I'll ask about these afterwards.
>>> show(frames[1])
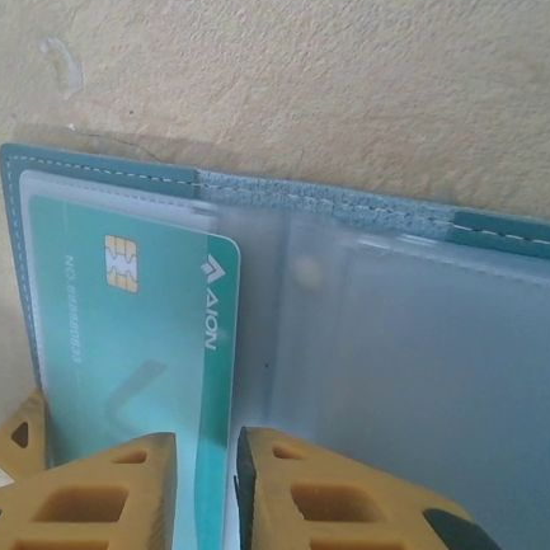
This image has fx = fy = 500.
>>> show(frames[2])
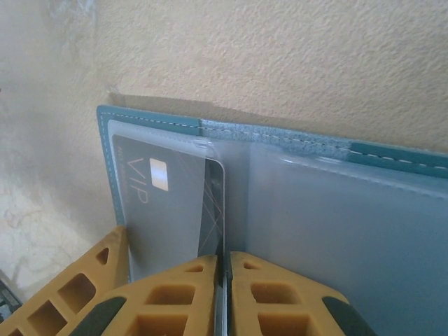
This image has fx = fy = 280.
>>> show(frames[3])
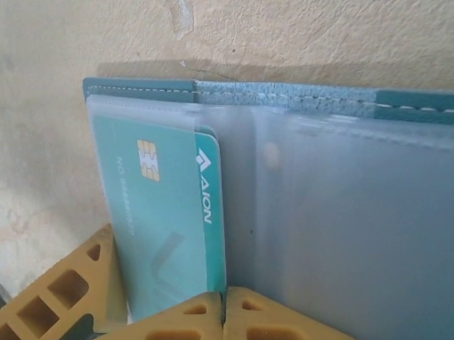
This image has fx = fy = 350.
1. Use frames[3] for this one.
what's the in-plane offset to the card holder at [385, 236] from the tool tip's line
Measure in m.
right: 0.03, up: 0.03
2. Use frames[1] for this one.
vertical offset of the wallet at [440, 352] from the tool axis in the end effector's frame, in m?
up: 0.03
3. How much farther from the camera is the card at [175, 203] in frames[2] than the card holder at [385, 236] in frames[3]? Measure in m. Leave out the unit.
0.03
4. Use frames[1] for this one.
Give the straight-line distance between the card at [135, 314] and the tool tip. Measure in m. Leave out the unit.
0.03
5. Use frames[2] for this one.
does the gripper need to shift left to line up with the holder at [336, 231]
no
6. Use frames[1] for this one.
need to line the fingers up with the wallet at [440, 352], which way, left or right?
right
